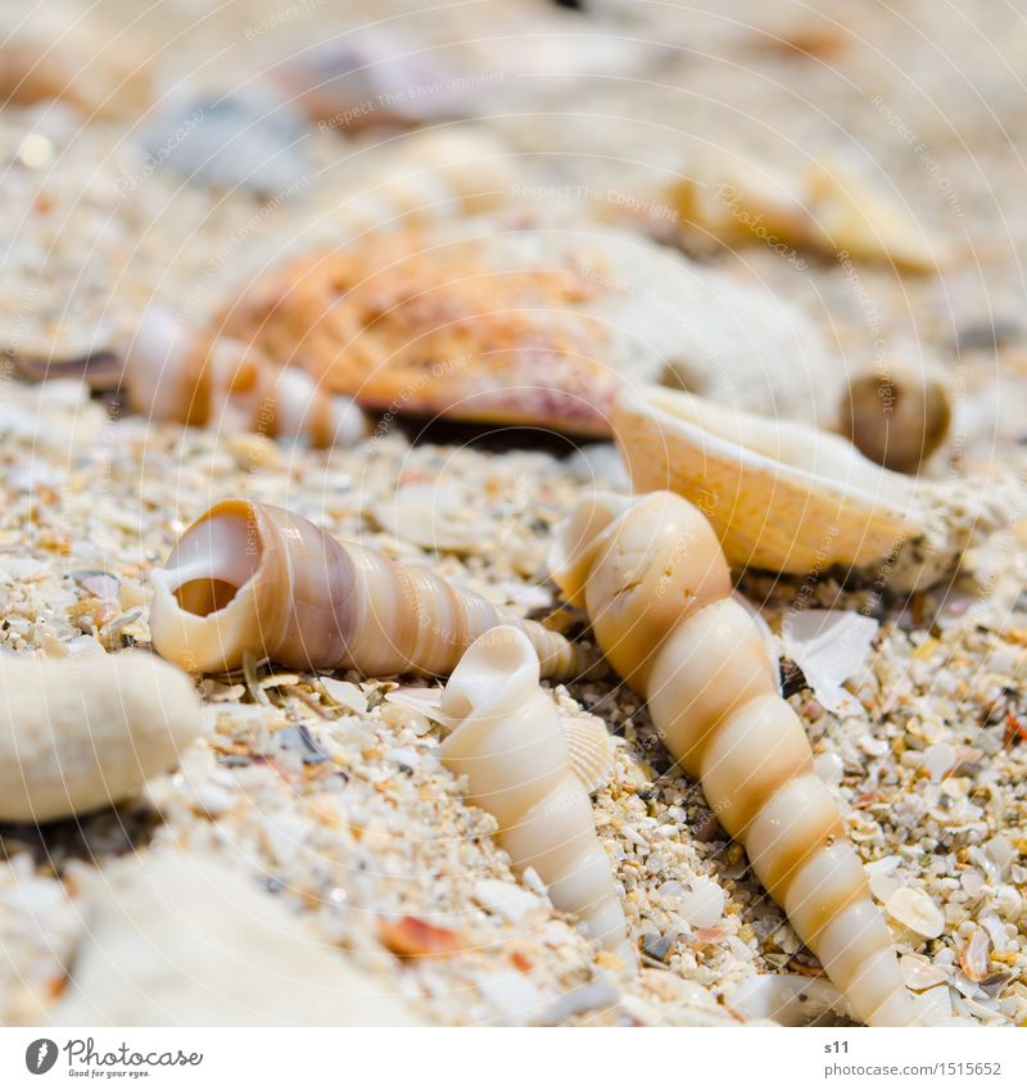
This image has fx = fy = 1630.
Along the viewing direction, how far away is the seashell seen at 530,328? Answer in centimetres.
Around 15.1 cm.

Depth of the clam shell half from the viewer? Answer in centimetres.
Around 12.3 cm.

The spiral seashell seen at 728,723: more than 20 cm from the lens or not? Answer yes or no.
No.

Can you estimate how far the surface at 650,224 is from the clam shell half seen at 765,482? Answer in centimetres.
Around 7.5 cm.

